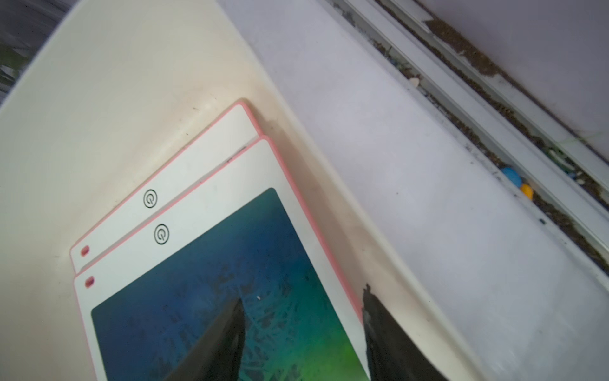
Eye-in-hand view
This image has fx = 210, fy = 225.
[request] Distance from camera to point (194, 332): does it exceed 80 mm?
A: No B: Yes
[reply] B: Yes
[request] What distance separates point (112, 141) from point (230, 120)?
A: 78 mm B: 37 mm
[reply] A: 78 mm
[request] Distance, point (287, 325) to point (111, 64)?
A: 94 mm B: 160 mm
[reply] B: 160 mm
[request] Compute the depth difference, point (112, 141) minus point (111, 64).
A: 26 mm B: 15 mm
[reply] A: 26 mm
